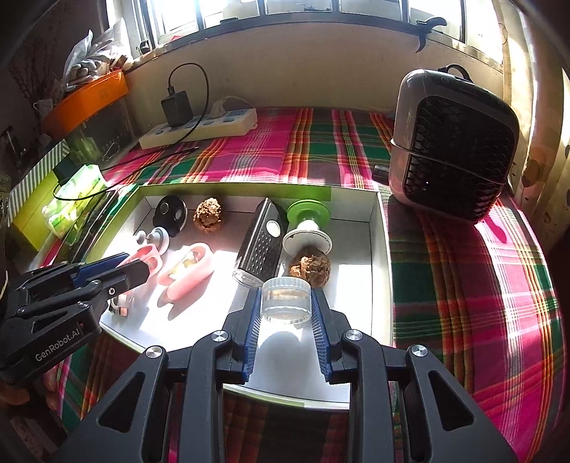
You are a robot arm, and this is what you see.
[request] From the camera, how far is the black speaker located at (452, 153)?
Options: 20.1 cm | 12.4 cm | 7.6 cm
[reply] 12.4 cm
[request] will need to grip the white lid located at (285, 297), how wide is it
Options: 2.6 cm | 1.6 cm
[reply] 2.6 cm
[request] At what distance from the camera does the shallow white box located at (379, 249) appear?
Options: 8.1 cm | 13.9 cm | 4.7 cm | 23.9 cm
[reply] 13.9 cm
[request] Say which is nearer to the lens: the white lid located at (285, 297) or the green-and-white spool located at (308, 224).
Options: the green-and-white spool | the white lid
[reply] the white lid
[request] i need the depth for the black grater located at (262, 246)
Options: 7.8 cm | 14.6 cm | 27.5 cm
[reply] 14.6 cm
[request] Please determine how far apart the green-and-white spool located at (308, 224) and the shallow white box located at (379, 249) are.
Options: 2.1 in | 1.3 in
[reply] 2.1 in
